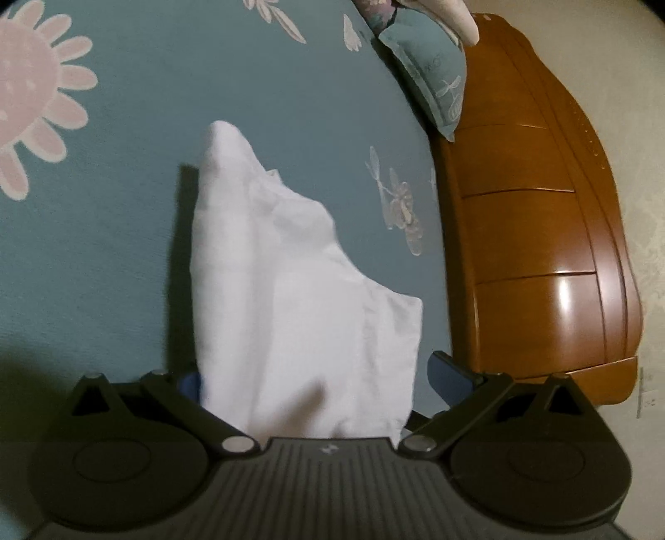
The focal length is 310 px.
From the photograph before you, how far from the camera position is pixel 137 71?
0.123 meters

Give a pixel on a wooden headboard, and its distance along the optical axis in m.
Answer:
(540, 249), 0.702 m

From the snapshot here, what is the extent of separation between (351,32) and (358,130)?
0.942 feet

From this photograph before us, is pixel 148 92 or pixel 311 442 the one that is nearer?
pixel 311 442

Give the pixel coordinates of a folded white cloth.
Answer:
(290, 290)

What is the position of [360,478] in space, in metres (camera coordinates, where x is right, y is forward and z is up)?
(0.006, 0.053, -0.038)

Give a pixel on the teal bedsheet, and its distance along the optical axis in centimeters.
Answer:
(104,249), 11.2 centimeters

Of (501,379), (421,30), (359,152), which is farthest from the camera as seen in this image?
(421,30)

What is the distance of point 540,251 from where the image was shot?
0.700m

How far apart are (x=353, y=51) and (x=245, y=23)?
0.319m

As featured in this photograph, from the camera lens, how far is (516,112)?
0.809 meters

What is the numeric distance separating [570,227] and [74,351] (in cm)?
100.2

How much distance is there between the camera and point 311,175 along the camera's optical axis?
0.277 metres

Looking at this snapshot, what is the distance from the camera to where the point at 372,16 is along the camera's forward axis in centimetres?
57.9

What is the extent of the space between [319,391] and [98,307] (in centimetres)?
14.7

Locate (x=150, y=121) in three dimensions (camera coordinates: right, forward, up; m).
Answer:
(-0.100, 0.134, 0.090)

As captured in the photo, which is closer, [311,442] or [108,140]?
[311,442]

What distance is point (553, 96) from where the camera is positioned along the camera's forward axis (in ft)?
2.552

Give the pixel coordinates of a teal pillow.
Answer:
(432, 70)

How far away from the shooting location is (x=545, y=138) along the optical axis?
76.1 cm

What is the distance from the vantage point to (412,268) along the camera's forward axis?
519 millimetres
